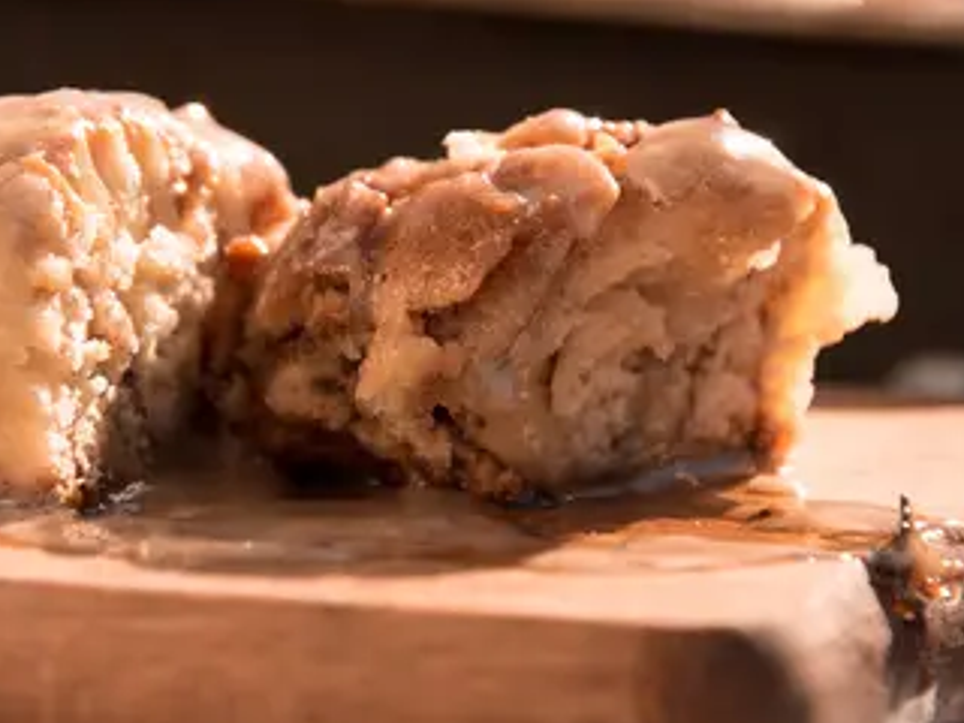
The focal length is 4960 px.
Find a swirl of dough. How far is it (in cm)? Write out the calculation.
Location: (558, 305)
Endpoints: (245, 353), (878, 263)
Size in the image = √((878 − 245)² + (353 − 263)²) = 639 px
Physical size ≈ 7.5 cm
Depth = focal length × physical size / size in the image = 4960 × 7.5 / 639 = 58.2 cm
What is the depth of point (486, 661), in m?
0.512
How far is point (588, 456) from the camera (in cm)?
58.5
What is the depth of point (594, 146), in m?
0.587
